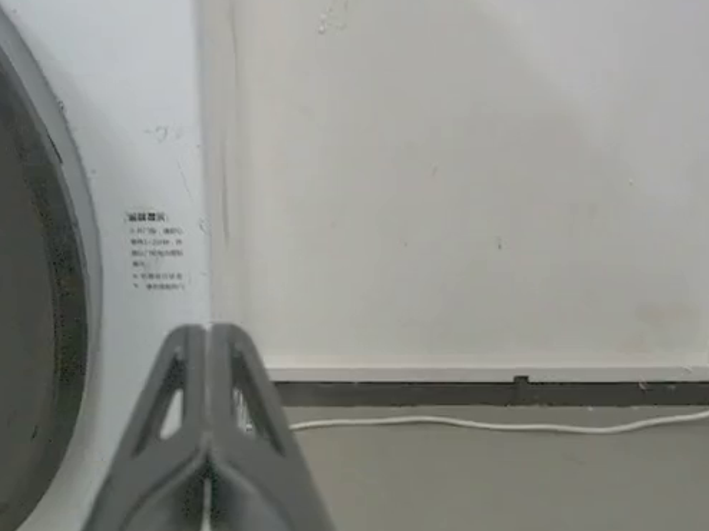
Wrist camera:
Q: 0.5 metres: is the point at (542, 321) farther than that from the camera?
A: Yep
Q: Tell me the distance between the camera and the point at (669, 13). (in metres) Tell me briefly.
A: Around 0.914 metres.
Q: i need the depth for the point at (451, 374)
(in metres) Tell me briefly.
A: Depth: 1.051 metres.
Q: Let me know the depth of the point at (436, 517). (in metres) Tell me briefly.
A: Close to 0.866 metres.
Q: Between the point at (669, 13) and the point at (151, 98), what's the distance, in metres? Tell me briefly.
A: I'd say 0.757 metres.
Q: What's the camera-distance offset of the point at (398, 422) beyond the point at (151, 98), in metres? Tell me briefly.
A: It's 0.695 metres farther away.
